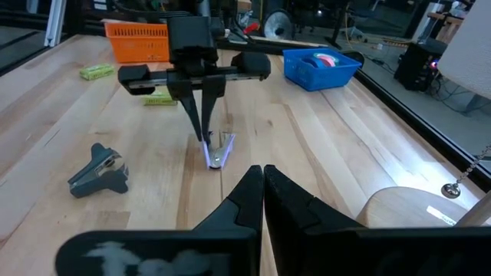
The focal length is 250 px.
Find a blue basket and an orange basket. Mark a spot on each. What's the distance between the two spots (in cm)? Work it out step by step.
Blue basket: pixel (316, 79), depth ≈ 50.9 cm
Orange basket: pixel (139, 39), depth ≈ 50.7 cm
Offset across the image ≈ 37.1 cm
Depth offset = 50.9 − 50.7 = 0.2 cm
Distance = √(offset across the image² + depth offset²) = √(37.1² + 0.2²) = 37.1 cm
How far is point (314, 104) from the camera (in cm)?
48.0
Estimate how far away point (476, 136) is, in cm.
222.5
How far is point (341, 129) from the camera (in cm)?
41.8
